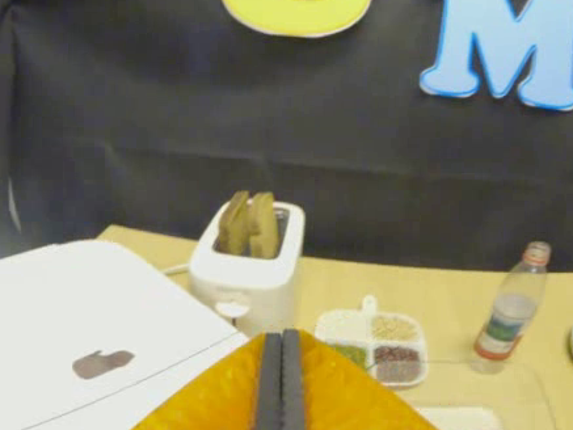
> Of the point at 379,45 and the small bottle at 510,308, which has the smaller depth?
The small bottle at 510,308 is in front.
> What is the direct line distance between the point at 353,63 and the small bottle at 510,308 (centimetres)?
It's about 56.7 cm.
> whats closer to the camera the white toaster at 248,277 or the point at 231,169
It's the white toaster at 248,277.
